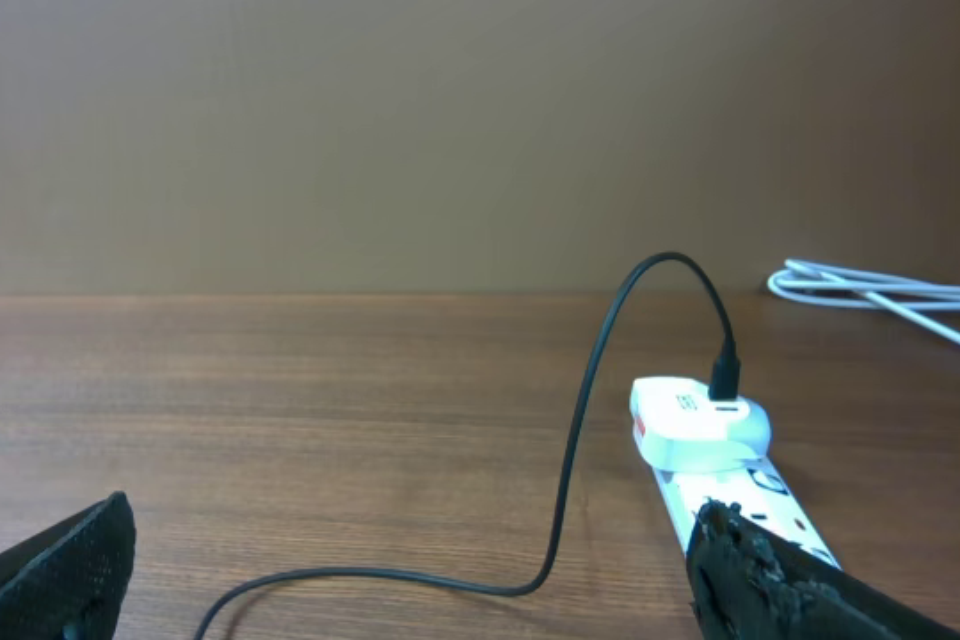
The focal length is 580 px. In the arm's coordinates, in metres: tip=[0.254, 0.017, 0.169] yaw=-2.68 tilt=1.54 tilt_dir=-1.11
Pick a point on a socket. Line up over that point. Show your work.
Socket: pixel (703, 427)
Spot straight below the gripper: below the image
Offset right in the image ~ 0.155 m
Offset up in the image ~ 0.191 m
Image right, in the arm's axes = (cos(yaw), sin(yaw)) = (cos(-2.68), sin(-2.68)) = (-0.895, -0.445)
Image up, in the arm's axes = (-sin(yaw), cos(yaw)) = (0.445, -0.895)
Move = offset right * image right + offset up * image up = 0.155 * (-0.895, -0.445) + 0.191 * (0.445, -0.895) = (-0.054, -0.240) m
Target = tip + move = (0.254, 0.017) + (-0.054, -0.240) = (0.200, -0.223) m
Length of the move = sqrt((-0.054)**2 + (-0.240)**2) = 0.246 m
Lined up before moving (within 0.02 m)? 0.246 >= 0.02, so no
